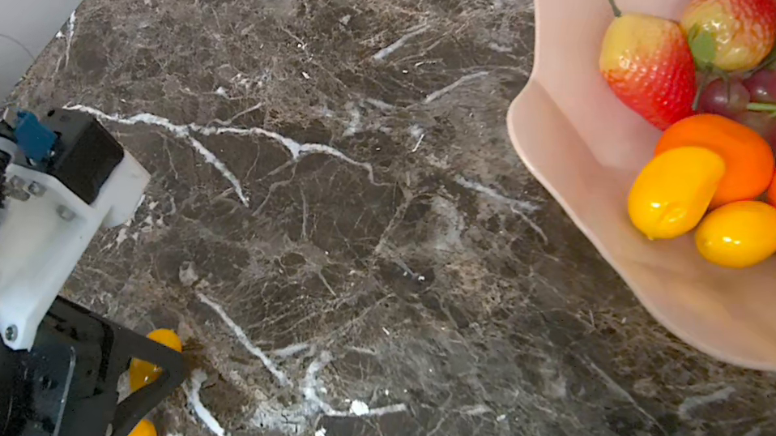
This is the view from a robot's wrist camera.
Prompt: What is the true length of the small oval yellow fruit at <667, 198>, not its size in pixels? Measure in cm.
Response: 3.9 cm

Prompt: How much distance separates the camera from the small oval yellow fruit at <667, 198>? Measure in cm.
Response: 21.8 cm

